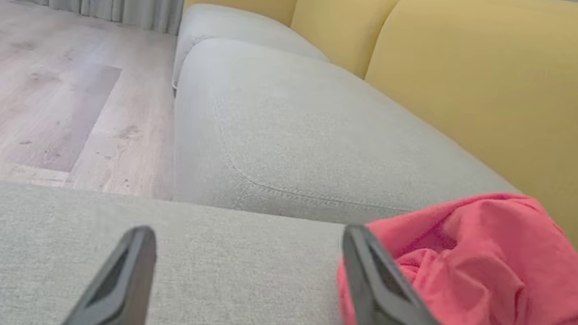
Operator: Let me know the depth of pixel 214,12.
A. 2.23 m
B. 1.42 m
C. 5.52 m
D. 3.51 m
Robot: A.
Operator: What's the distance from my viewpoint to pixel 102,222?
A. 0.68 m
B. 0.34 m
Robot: B.
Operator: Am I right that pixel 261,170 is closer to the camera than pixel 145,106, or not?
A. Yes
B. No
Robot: A.
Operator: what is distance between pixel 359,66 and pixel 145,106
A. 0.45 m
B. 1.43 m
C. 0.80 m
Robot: C.
